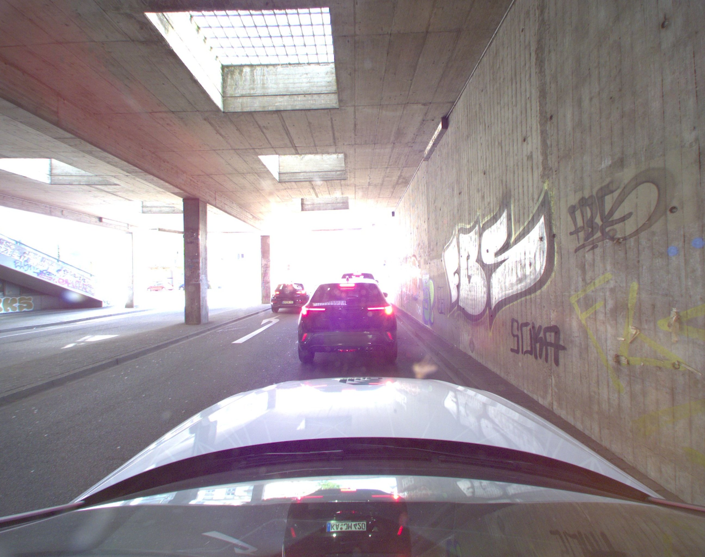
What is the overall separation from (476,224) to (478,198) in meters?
0.42

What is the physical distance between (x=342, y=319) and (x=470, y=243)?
2635 mm

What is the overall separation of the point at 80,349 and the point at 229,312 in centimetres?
595

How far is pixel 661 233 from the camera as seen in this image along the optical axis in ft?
5.80

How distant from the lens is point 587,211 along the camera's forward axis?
7.62 feet

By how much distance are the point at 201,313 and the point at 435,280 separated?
23.9 feet

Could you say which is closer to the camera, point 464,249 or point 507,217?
point 507,217

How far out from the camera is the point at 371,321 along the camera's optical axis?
441 cm

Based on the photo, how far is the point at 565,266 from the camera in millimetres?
2590

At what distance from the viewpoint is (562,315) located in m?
2.63

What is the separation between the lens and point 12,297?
12917 mm

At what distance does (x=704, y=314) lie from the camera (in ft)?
5.12

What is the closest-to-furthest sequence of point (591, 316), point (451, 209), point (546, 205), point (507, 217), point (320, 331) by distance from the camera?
point (591, 316) → point (546, 205) → point (507, 217) → point (320, 331) → point (451, 209)

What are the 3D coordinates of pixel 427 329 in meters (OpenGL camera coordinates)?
(1.92, -1.42, -7.18)

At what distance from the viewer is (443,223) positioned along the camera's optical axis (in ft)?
20.2

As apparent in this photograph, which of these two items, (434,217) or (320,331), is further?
(434,217)

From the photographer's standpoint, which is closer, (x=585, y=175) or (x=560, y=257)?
(x=585, y=175)

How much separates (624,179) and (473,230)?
2614 millimetres

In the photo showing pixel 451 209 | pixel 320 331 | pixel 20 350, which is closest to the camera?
pixel 320 331

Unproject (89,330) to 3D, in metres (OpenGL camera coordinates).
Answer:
(-8.90, -1.74, -8.76)

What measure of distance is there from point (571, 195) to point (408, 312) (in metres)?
8.20

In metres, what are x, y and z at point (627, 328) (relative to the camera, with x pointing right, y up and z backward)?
(2.05, -0.39, -2.00)

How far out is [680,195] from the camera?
1668 millimetres
